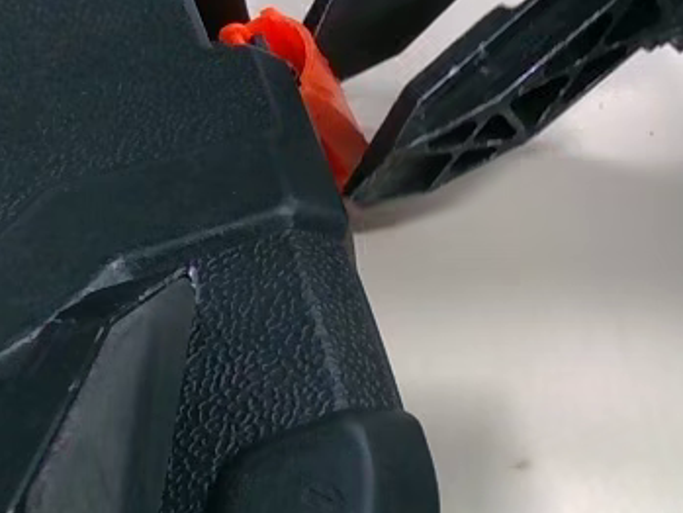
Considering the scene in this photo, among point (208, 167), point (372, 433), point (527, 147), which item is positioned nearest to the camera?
point (372, 433)

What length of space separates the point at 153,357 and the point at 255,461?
0.019m

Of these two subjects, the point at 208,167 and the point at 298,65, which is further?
the point at 298,65

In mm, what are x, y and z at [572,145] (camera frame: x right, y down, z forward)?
(58, -28, 191)

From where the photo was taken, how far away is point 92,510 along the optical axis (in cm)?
7.0

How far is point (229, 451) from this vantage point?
0.099m

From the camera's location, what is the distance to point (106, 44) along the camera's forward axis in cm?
14.1

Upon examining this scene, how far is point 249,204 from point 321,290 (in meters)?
0.019

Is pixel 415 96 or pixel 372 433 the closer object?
pixel 372 433

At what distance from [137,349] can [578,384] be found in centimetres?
10.2

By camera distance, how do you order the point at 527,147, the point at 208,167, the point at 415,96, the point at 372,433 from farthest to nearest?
the point at 527,147, the point at 415,96, the point at 208,167, the point at 372,433

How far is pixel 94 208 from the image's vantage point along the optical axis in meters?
0.121

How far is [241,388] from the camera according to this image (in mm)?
104

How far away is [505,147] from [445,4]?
1.77 inches

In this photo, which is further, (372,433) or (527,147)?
(527,147)

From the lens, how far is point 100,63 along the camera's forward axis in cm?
13.8

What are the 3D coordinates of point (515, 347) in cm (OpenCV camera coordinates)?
(3.6, 1.9, 15.9)

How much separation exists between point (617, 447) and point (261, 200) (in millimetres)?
86

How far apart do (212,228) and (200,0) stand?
0.236 ft

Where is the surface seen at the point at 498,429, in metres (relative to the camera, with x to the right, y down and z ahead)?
(0.031, 0.034, 0.150)

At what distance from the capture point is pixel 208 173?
4.91 inches

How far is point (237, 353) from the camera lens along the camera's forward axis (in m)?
0.107

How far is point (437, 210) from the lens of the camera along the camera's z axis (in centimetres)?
17.4
